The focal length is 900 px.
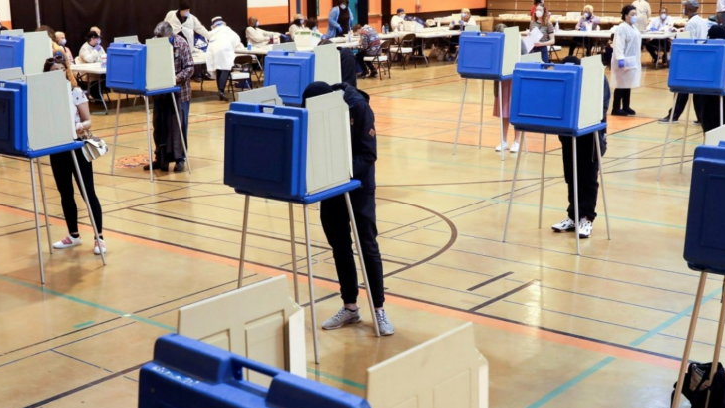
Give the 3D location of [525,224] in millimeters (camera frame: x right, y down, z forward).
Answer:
(1378, 177, 7602)

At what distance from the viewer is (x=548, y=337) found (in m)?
5.23

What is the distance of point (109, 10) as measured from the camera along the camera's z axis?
17.5 metres

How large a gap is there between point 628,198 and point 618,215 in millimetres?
693

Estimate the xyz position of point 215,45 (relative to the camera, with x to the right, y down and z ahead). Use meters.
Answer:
(-2.48, -2.68, 15.14)

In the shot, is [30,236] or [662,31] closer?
[30,236]

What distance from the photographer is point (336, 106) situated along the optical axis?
4.79m

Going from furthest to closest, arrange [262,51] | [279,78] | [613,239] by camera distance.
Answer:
[262,51]
[279,78]
[613,239]

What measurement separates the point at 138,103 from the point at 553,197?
925 cm

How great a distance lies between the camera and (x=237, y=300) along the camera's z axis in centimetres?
243

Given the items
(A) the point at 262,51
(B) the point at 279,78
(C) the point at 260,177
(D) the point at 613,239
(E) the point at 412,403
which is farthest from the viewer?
(A) the point at 262,51

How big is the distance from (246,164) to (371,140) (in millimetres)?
737

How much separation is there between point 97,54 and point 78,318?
968 cm

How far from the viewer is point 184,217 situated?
802 centimetres

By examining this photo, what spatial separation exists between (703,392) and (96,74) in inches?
492

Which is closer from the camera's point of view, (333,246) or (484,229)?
(333,246)

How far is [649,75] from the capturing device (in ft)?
60.4

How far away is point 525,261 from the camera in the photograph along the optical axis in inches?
261

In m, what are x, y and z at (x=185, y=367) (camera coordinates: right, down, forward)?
(-0.36, 0.33, 1.82)

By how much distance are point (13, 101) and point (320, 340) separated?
2.61m

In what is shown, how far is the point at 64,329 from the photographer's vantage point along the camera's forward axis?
18.1 feet

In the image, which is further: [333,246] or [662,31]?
[662,31]

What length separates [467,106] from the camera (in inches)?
574
